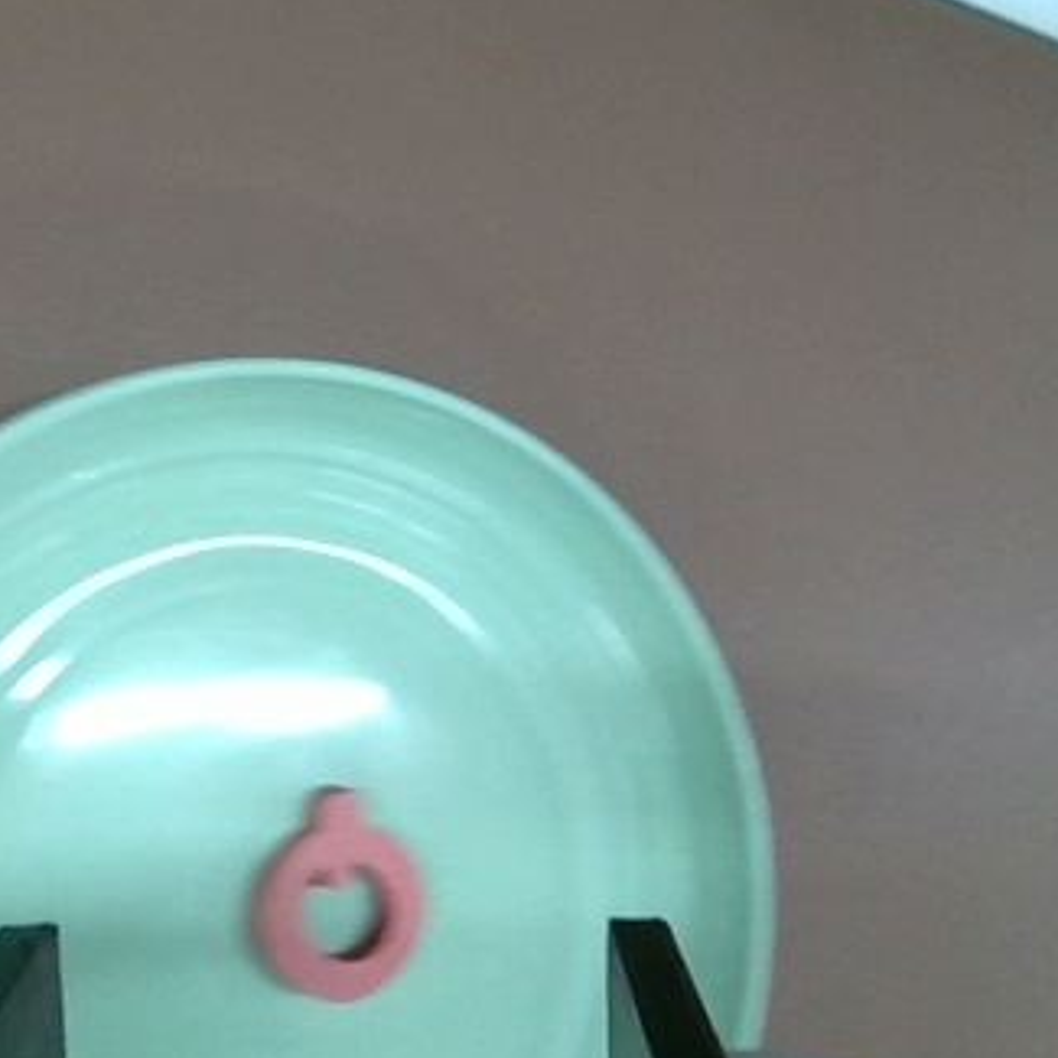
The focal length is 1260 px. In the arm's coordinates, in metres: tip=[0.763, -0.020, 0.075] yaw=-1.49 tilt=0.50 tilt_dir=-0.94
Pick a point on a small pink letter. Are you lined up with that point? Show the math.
Small pink letter: pixel (333, 906)
Going straight down, the gripper lands at: (195, 896)
Offset right in the picture ≈ 0.026 m
Offset up in the picture ≈ -0.003 m
Picture right, in the arm's axes = (cos(yaw), sin(yaw)) = (cos(-1.49), sin(-1.49)) = (0.081, -0.997)
Picture up, in the arm's axes = (-sin(yaw), cos(yaw)) = (0.997, 0.081)
Move = offset right × picture right + offset up × picture up = 0.026 × (0.081, -0.997) + (-0.003) × (0.997, 0.081) = (-0.001, -0.026) m
Goal = tip + move = (0.763, -0.020) + (-0.001, -0.026) = (0.762, -0.046) m
Length of the move = √((-0.001)² + (-0.026)²) = 0.026 m
Lined up (within 0.02 m)? 0.026 ≥ 0.02, so no
